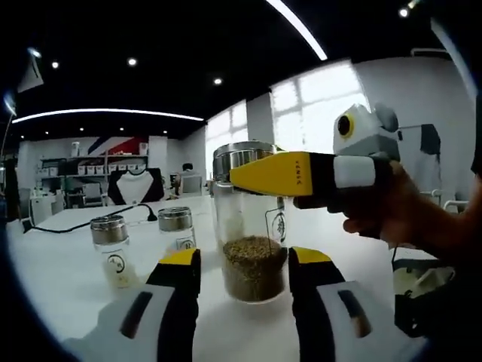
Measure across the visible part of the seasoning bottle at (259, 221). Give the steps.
Actual size ≈ 5.1 cm
Edge pixels: (215, 224), (285, 220)
Size in the image = √((285 − 215)² + (224 − 220)²) = 70 px
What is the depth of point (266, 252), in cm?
10.2
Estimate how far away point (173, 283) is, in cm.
6.4
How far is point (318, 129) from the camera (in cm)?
219.7
